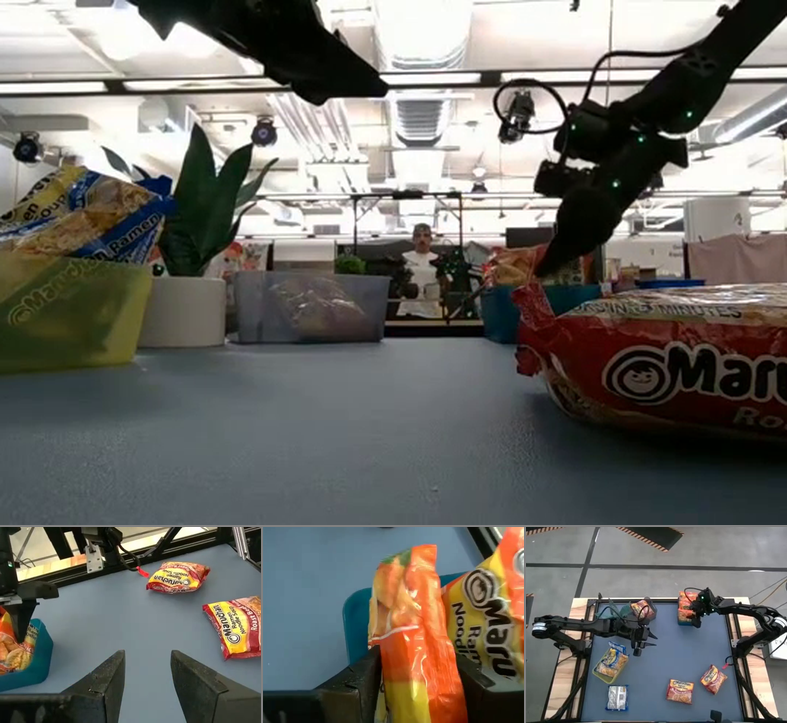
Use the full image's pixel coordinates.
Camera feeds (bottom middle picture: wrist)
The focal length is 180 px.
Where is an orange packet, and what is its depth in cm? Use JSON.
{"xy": [413, 636], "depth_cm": 7.7}
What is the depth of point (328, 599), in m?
0.213
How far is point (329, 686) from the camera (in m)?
0.062
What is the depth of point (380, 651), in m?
0.096
